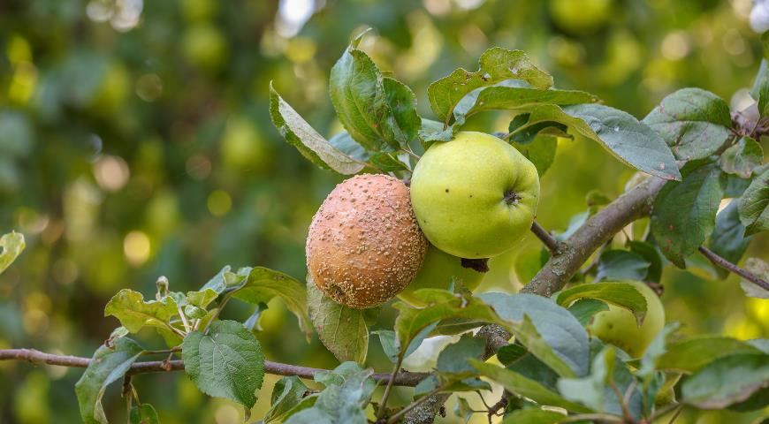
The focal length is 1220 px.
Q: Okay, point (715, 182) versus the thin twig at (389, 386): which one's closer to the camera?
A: The thin twig at (389, 386), it seems.
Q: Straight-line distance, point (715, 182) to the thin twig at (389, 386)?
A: It comes to 0.267 m.
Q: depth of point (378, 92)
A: I'd estimate 0.713 m.
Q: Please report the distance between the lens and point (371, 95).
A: That's 0.717 m.
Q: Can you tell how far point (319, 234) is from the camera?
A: It's roughly 0.711 m from the lens.
